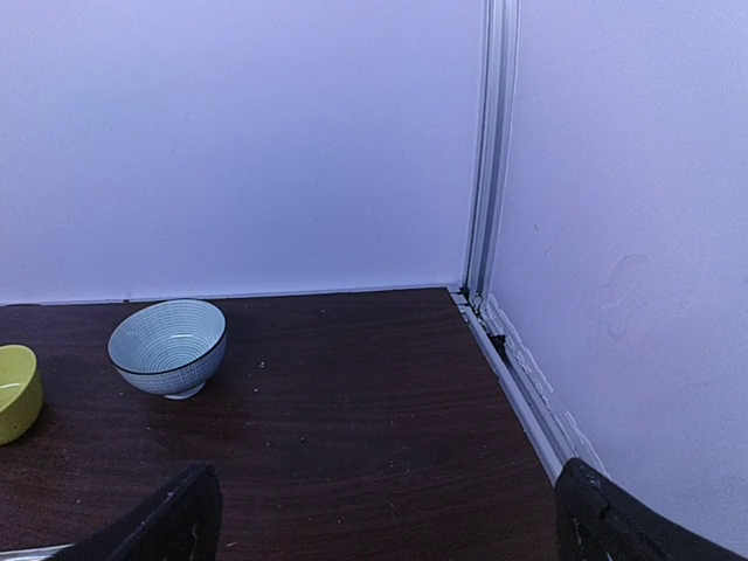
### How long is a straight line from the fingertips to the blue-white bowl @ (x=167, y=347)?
The blue-white bowl lies roughly 320 millimeters from the fingertips.

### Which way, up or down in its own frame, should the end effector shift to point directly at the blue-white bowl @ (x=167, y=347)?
In the gripper frame, pointing straight at the blue-white bowl @ (x=167, y=347) requires the gripper to move down.

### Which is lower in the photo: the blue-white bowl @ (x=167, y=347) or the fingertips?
The fingertips are lower in the photo.

